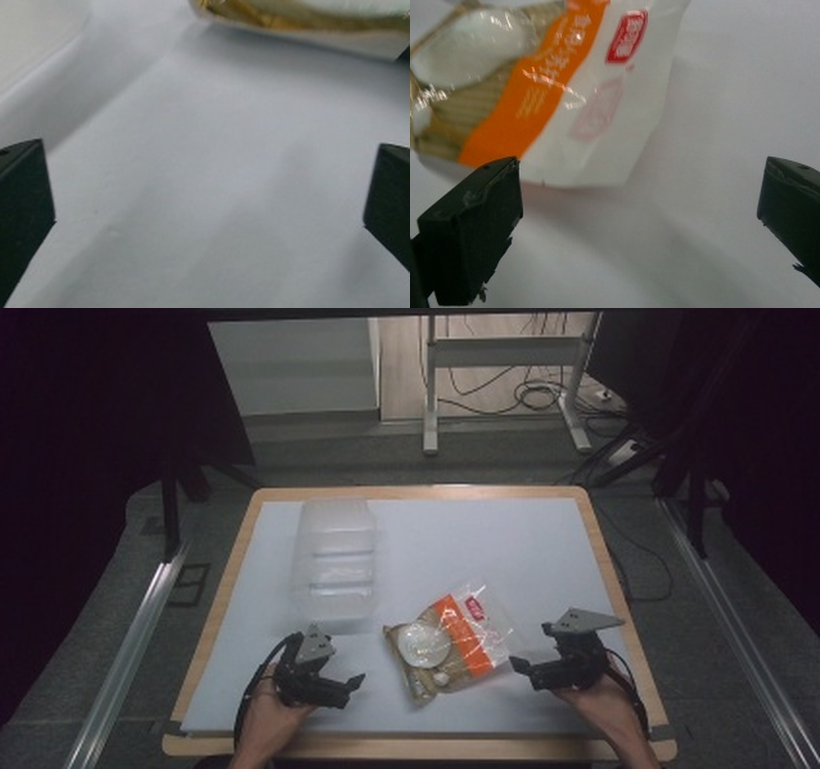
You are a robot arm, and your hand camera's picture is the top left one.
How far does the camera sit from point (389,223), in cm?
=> 9.0 centimetres
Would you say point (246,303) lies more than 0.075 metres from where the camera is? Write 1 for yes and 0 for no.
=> 1
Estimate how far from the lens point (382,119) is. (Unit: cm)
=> 14.8 centimetres
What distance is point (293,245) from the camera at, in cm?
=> 12.1 centimetres
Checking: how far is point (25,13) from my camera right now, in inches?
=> 5.3 inches
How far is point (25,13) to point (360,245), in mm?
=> 146 millimetres
